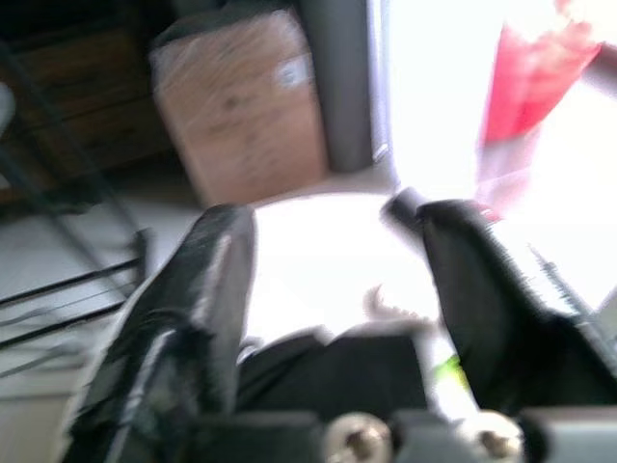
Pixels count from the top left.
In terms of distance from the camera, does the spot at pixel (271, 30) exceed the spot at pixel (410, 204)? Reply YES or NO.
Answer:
YES
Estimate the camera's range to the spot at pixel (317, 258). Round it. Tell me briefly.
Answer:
Looks like 50 centimeters.
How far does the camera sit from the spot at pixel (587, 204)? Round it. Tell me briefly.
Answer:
Approximately 104 centimeters.
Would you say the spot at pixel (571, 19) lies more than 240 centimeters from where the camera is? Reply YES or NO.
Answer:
NO
